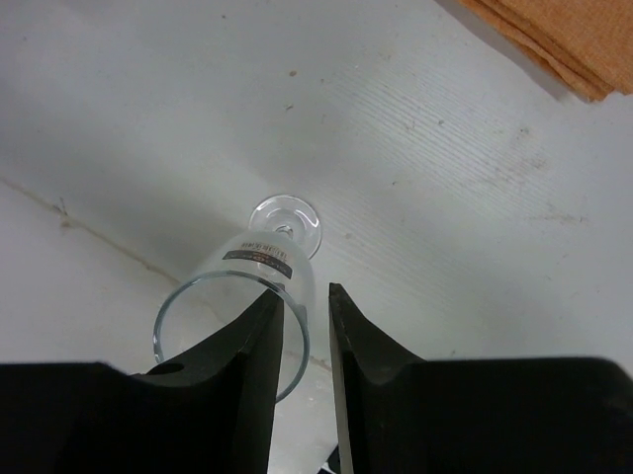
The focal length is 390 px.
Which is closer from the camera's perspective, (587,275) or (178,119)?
(178,119)

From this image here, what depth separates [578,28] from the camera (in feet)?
0.944

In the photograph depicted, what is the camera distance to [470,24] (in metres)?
0.309

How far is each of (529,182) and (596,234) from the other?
0.080 m

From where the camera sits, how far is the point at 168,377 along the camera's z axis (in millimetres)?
65

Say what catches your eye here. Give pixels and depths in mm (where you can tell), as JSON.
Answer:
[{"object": "wine glass", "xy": [247, 281]}, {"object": "tabletop", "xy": [445, 178], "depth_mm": 334}]

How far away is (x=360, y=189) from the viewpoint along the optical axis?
33.5 centimetres

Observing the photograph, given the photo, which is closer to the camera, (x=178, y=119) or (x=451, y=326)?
(x=178, y=119)

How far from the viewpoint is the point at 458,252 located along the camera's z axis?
34.6 cm

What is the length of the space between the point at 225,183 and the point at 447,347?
0.824 ft

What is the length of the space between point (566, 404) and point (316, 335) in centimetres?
33.9

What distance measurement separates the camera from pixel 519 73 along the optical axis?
0.317 metres

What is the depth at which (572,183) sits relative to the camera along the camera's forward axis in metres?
0.335

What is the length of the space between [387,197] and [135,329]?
10.07 inches

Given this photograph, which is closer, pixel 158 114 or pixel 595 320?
pixel 158 114

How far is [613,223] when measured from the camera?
1.121 ft

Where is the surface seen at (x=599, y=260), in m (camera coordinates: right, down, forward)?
(0.253, 0.018, 0.348)

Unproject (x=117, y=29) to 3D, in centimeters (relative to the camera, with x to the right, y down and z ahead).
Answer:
(-16.1, -16.9, 30.9)
